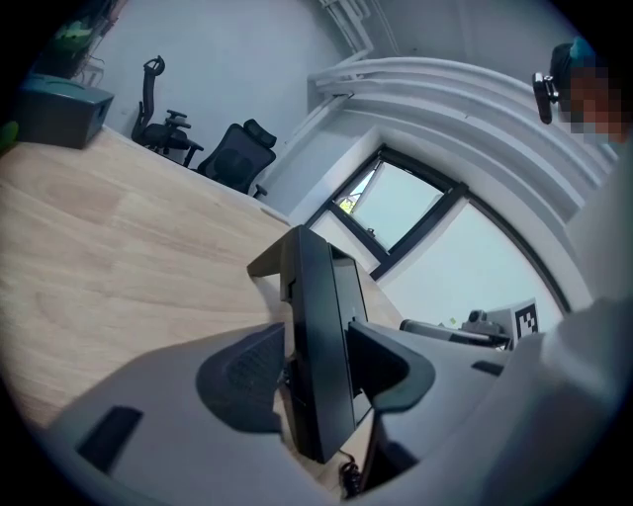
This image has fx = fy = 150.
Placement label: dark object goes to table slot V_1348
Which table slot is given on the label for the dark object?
Slot V_1348
At what distance from the camera does the spot at column 318, row 345 appear in millimetres? Just the number.
91
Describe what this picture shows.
A wide-angle view from a gripper shows its dark jaws around a dark, flat-sided object at a wooden table, in a room with office chairs, a window and a person at the right edge.
Give the depth of the spot at column 435, row 303 relative to the camera. Answer in millimetres. Just the number.
876
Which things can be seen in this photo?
A wooden table, a dark object between gripper jaws, two black office chairs, a dark box, a dark-framed window, white pipes and part of a person.
I'd like the distance from the camera to the spot at column 261, row 119. Answer in millimetres. Just the number.
1408
Depth to the point at column 319, row 325, please. Answer in millimetres. Just the number.
98
